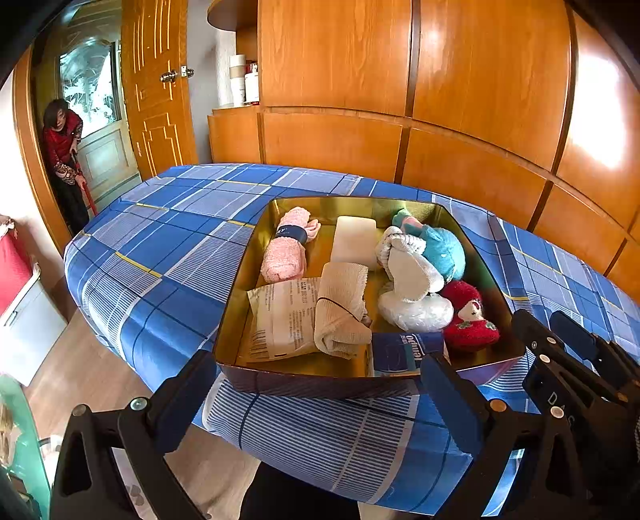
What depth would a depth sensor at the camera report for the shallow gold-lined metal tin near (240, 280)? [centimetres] 24 cm.
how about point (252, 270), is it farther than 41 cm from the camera No.
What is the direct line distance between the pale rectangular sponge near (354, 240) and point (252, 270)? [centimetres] 14 cm.
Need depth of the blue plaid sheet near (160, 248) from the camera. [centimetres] 35 cm.
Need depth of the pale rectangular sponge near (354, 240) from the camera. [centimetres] 32 cm.
